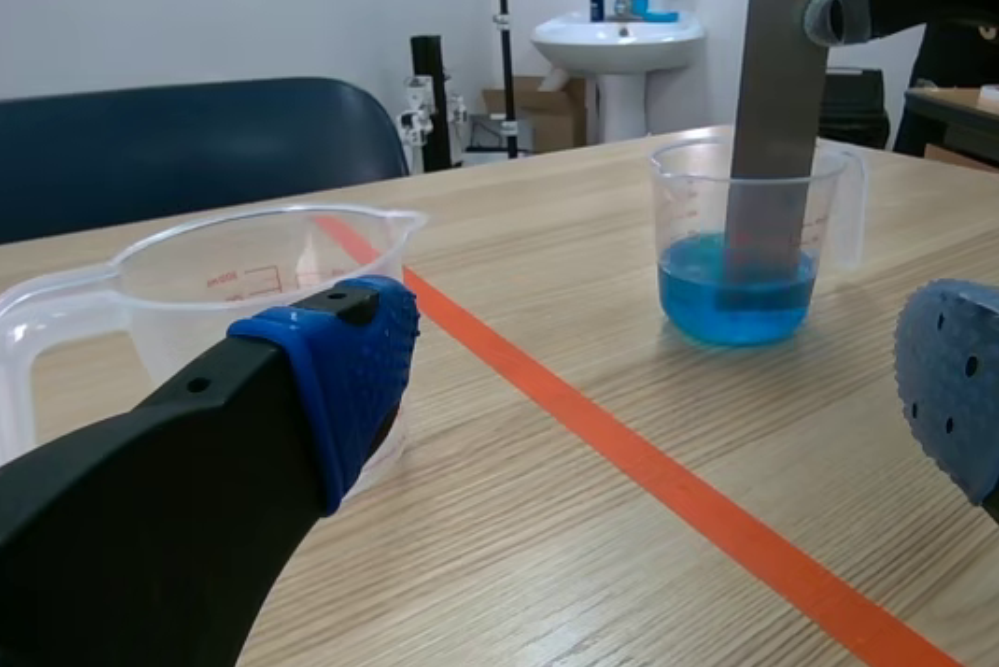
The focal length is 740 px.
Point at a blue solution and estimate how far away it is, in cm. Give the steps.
Location: (719, 312)
Opposite edges: (660, 277), (808, 309)
Apparent size = √((808 - 660)² + (309 - 277)²) = 151 px
Actual size ≈ 7.4 cm
Depth = focal length · actual size / apparent size = 740 · 7.4 / 151 = 36.3 cm
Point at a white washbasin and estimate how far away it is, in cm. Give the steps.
Location: (577, 45)
Opposite edges: (534, 43), (697, 43)
Apparent size = 697 - 534 = 163 px
Actual size ≈ 56.6 cm
Depth = focal length · actual size / apparent size = 740 · 56.6 / 163 = 257.0 cm
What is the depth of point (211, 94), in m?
0.69
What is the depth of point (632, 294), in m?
0.42
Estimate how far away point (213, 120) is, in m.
0.69
